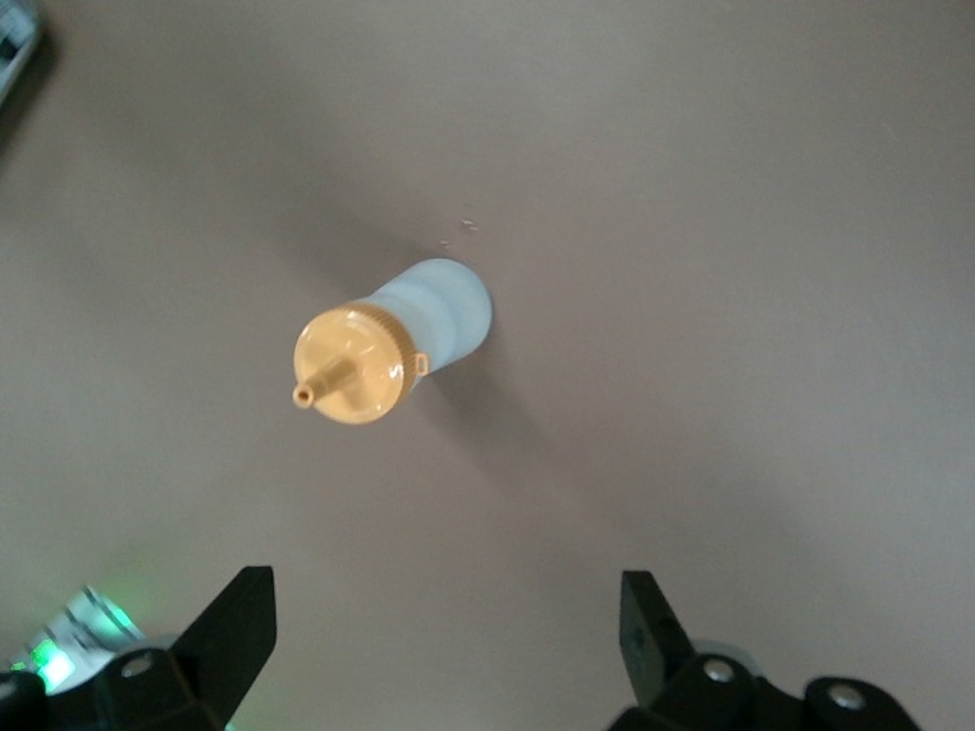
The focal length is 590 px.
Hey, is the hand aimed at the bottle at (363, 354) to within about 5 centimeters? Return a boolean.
False
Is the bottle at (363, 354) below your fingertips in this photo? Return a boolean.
False
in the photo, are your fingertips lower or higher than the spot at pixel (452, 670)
Higher
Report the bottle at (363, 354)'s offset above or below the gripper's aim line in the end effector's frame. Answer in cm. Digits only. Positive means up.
5.4
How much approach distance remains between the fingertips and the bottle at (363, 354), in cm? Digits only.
10.8
